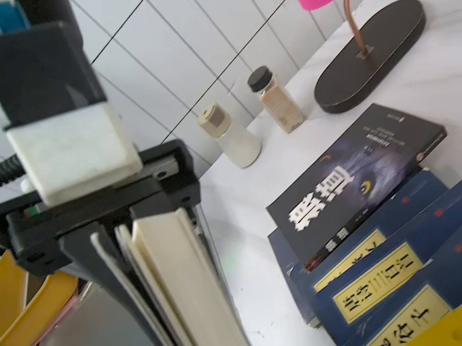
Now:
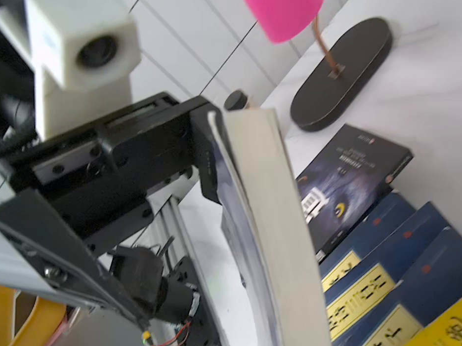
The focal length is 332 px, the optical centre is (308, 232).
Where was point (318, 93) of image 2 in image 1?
[345, 73]
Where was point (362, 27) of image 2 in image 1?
[394, 7]
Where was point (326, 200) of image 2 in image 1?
[351, 178]
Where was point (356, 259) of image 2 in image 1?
[381, 237]
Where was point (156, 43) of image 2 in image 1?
[181, 15]
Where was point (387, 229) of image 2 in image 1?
[416, 207]
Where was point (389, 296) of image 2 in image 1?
[416, 276]
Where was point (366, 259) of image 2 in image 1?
[393, 237]
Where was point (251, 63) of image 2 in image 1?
[276, 44]
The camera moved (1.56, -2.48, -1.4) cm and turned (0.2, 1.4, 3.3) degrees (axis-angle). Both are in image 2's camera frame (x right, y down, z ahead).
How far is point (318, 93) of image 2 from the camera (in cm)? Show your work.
In image 1: (345, 73)
Lens distortion: small, but non-square pixels can throw off triangulation
Depth by eye ≈ 57.2 cm
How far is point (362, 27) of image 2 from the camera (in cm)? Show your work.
In image 1: (394, 7)
Lens distortion: small, but non-square pixels can throw off triangulation
Depth by eye ≈ 57.8 cm
